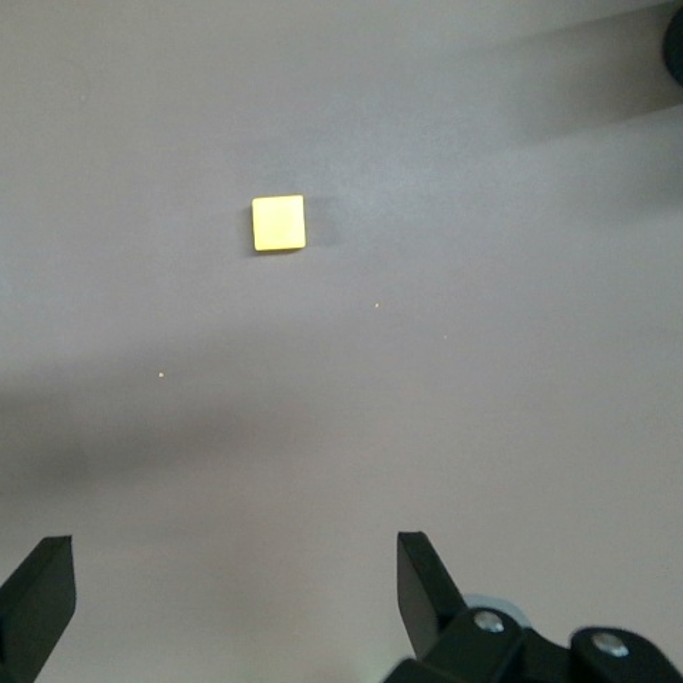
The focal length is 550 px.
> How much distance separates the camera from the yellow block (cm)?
about 54 centimeters
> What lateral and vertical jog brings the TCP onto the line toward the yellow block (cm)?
right by 2 centimeters; up by 13 centimeters
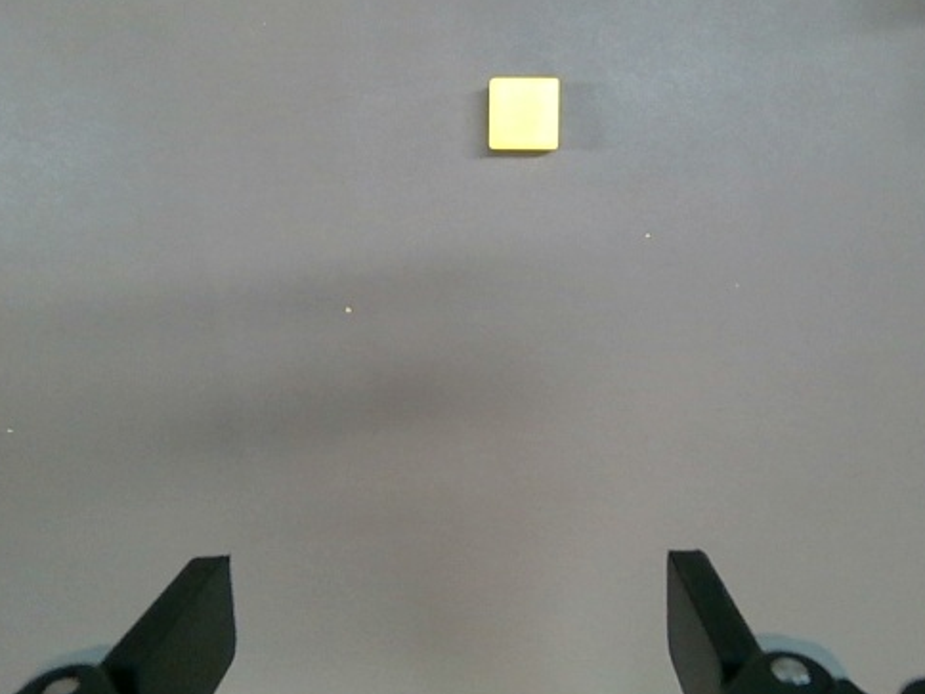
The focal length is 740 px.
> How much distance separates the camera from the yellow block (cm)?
about 53 centimeters
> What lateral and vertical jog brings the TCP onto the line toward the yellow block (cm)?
right by 3 centimeters; up by 16 centimeters
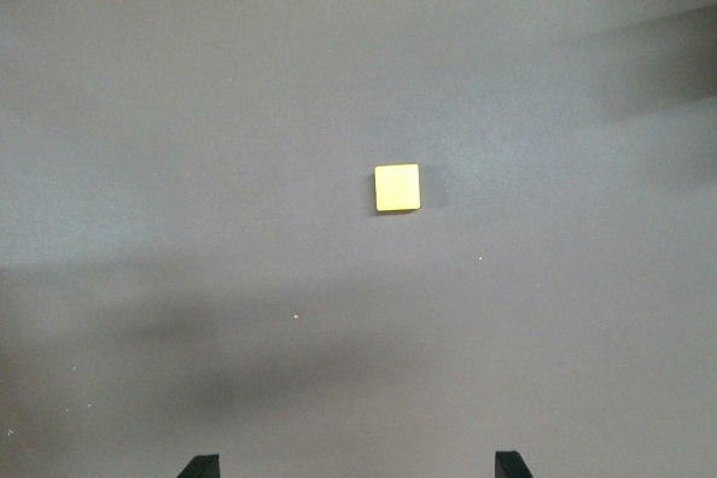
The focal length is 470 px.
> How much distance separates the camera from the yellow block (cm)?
about 53 centimeters
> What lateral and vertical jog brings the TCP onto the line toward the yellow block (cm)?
right by 3 centimeters; up by 13 centimeters
